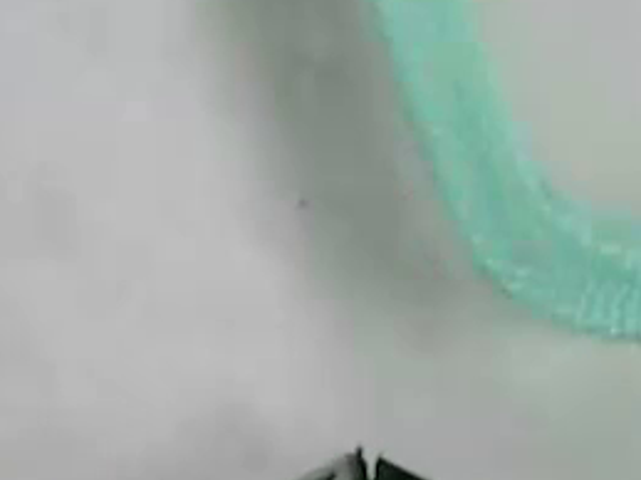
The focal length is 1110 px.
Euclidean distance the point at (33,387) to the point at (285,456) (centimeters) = 4.3
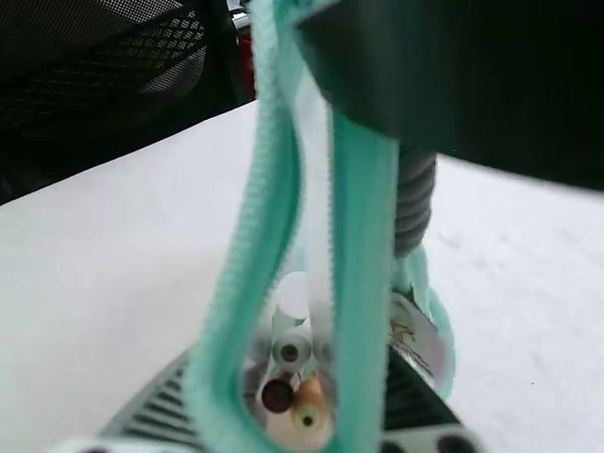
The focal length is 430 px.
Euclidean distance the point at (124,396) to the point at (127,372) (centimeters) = 1.5
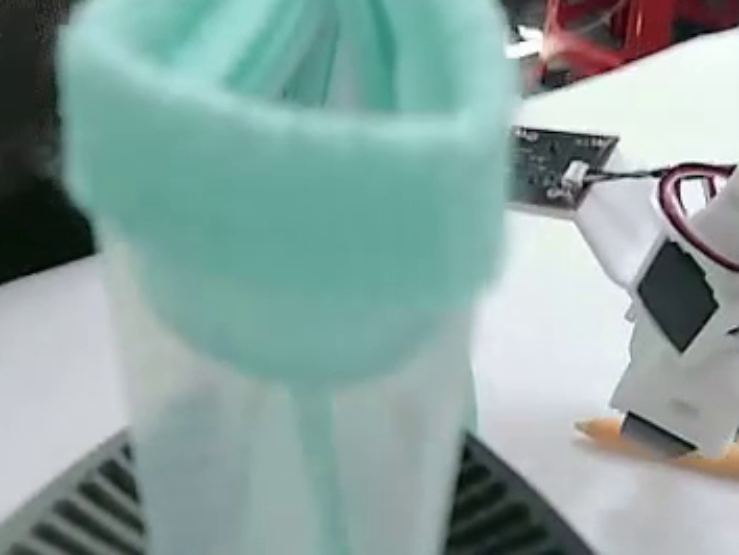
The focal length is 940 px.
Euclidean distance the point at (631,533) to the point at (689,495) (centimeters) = 2.9
